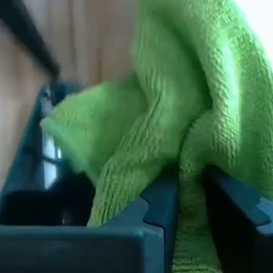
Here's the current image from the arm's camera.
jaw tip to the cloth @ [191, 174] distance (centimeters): 1.3
